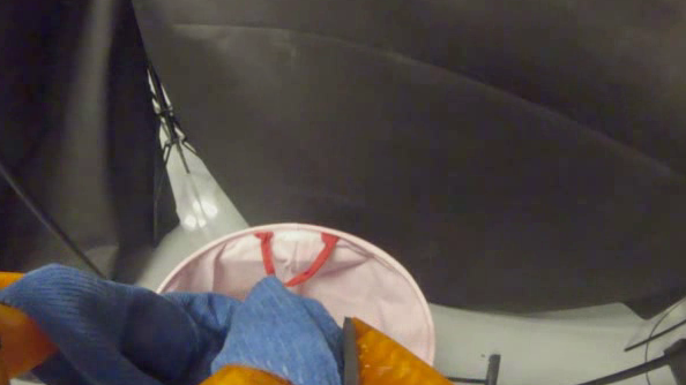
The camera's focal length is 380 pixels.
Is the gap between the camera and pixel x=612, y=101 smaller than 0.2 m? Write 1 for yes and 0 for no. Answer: 0
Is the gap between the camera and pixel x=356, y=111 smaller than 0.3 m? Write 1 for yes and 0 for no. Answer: 0
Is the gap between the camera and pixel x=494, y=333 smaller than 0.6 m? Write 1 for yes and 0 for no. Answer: 0
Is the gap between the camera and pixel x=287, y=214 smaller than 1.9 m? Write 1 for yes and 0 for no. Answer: 1
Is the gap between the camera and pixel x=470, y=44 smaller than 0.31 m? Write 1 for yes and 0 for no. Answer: 0
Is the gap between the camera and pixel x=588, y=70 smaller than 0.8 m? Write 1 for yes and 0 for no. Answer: 1
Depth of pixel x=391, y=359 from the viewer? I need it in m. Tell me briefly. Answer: Seen from the camera, pixel x=391, y=359 lies at a depth of 0.112 m.
